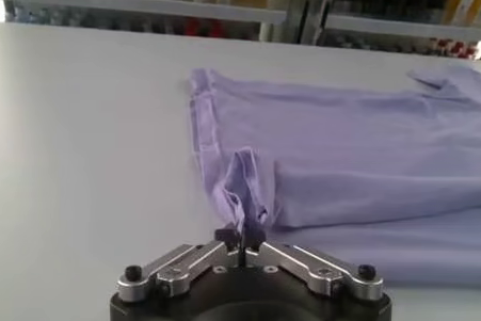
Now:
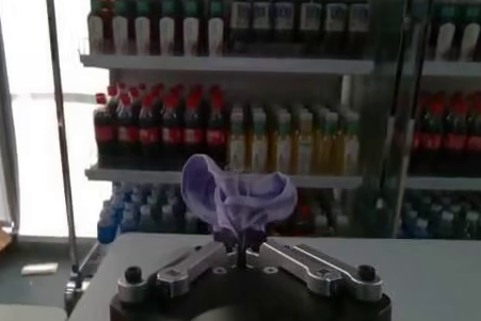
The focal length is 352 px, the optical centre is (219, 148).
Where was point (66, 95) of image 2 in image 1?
out of view
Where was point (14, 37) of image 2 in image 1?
out of view
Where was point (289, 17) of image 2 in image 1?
out of view
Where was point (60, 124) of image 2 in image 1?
out of view
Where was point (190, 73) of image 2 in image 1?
out of view
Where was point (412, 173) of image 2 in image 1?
[336, 10]
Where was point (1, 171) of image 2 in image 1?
out of view
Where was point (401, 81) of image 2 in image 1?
out of view
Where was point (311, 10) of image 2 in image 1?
out of view
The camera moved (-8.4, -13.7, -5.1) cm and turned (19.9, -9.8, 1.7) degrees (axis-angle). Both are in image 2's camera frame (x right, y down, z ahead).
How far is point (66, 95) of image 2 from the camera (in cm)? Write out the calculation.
In image 1: out of view, so can't triangulate
Estimated depth ~ 157.8 cm
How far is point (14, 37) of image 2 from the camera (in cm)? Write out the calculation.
In image 1: out of view, so can't triangulate
Estimated depth ~ 163.8 cm
